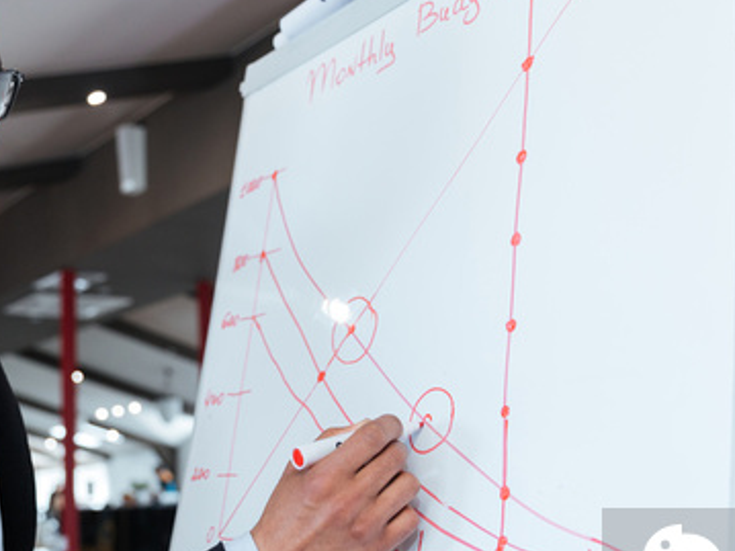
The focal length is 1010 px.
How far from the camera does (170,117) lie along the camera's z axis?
19.7ft

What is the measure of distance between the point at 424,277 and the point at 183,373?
1322 cm

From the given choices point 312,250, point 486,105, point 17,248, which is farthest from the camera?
point 17,248

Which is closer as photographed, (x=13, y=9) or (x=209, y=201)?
(x=13, y=9)

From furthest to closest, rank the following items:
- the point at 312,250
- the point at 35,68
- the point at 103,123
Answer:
the point at 103,123 → the point at 35,68 → the point at 312,250

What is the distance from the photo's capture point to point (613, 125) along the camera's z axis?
932mm

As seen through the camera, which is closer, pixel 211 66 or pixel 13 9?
pixel 13 9

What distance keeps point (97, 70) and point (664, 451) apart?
4.97 metres

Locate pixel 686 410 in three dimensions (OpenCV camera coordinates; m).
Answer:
(0.24, 0.10, 0.80)

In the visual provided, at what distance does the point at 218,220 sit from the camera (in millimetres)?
6112

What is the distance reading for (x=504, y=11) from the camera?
3.61 ft

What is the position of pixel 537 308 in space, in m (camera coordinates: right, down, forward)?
(0.16, 0.03, 0.95)

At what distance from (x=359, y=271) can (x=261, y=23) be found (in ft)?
13.7

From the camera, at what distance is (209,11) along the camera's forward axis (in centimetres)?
487

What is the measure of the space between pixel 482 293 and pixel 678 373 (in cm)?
25

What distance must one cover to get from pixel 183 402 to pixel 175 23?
1060 cm

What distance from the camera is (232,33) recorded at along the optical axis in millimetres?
5236

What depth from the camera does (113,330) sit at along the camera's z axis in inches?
492

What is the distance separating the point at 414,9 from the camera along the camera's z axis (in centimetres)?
126

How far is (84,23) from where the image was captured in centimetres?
462

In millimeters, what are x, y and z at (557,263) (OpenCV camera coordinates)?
(173, -11, 945)

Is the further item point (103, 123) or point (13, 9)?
point (103, 123)

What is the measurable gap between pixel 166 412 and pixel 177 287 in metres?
7.30
